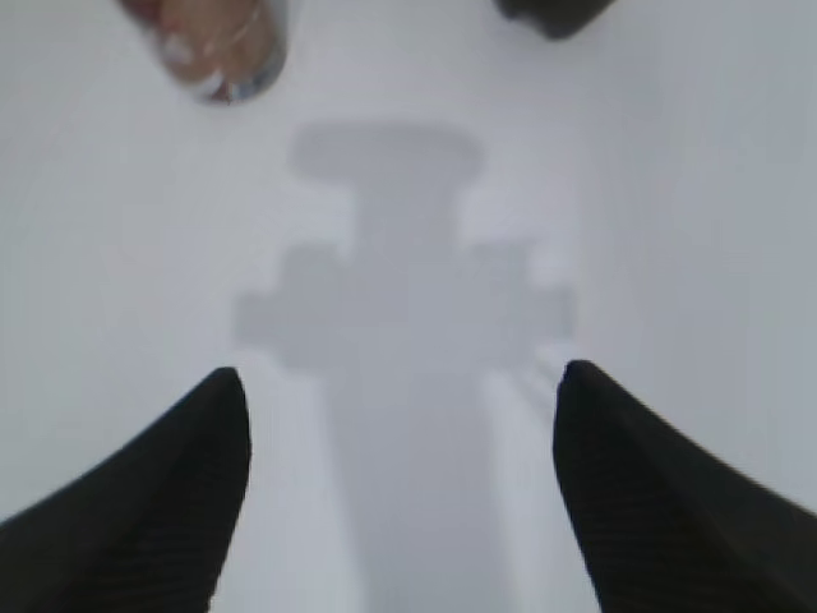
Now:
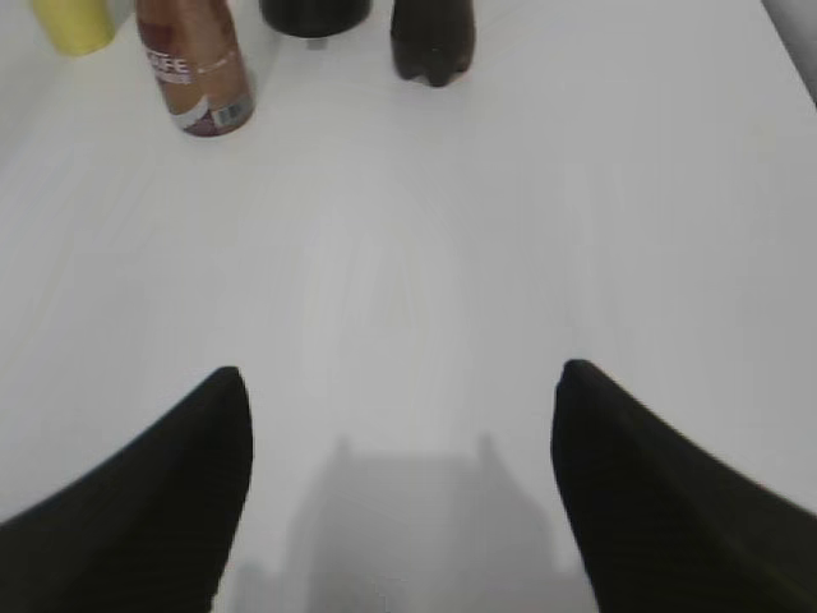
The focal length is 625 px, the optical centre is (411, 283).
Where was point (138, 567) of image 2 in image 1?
on the gripper
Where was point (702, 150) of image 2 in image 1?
out of view
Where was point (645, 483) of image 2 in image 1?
on the gripper
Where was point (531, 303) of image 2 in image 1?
out of view
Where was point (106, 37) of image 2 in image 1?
out of view
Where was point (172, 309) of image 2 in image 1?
out of view
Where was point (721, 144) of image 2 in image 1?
out of view
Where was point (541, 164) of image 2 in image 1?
out of view
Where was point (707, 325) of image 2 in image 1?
out of view
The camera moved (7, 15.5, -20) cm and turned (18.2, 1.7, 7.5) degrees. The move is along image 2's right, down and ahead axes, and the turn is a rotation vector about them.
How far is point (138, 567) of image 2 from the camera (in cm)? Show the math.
Same point in image 1: it moves with the camera, so can't triangulate
Depth by eye: about 7.3 cm
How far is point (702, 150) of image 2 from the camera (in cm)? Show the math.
Same point in image 1: out of view, so can't triangulate
Depth by eye: about 39.3 cm
